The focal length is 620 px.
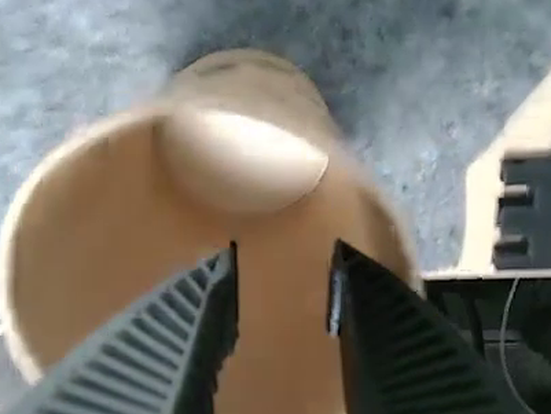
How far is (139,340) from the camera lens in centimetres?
9.6

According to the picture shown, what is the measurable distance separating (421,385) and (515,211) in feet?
0.404

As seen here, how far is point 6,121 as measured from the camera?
0.566 ft

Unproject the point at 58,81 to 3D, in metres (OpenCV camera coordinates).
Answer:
(-0.058, -0.034, 0.169)

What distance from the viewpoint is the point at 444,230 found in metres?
0.199

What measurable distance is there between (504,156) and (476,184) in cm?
1.2

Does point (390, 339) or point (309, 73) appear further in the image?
point (309, 73)

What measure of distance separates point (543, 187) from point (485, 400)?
12.2 centimetres

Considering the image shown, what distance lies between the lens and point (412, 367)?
89mm

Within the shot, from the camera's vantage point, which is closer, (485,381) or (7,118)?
(485,381)

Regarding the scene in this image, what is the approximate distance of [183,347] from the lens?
0.314 ft

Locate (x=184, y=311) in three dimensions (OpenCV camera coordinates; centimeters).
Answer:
(-1.5, 1.7, 10.3)

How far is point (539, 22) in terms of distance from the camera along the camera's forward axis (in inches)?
6.66

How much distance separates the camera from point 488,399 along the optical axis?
8.4 centimetres

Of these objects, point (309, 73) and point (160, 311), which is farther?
point (309, 73)

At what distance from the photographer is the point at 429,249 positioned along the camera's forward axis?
202mm

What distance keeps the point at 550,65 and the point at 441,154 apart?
1.56 inches

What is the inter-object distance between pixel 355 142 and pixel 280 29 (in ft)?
0.131

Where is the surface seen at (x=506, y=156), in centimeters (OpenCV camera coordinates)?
(7.0, -1.5, 18.7)

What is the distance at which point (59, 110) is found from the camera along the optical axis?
0.172m
